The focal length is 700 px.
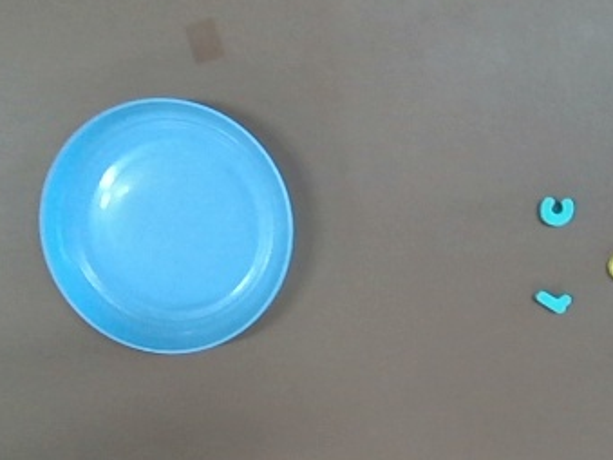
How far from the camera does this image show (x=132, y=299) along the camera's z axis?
56.9cm

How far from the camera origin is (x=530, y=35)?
541 millimetres

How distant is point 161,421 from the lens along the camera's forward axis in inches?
23.05

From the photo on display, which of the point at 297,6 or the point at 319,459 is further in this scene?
the point at 319,459

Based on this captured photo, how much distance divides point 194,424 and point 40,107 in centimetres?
28.6

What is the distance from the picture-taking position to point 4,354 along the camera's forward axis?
58.6 centimetres

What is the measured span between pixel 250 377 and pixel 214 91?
232 millimetres

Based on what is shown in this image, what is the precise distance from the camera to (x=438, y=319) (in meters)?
0.566

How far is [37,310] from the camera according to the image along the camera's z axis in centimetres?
58.1

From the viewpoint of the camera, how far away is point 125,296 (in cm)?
56.9

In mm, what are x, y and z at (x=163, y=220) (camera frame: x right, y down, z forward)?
(-114, -7, 564)

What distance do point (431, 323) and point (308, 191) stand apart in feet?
0.478

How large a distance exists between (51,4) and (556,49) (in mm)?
386

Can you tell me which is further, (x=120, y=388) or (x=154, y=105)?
(x=120, y=388)

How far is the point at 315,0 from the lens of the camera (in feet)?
1.791

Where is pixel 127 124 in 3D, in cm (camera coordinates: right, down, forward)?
(-13.8, -8.0, 54.8)

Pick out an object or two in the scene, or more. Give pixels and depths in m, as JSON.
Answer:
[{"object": "blue plate", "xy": [167, 225], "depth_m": 0.564}]
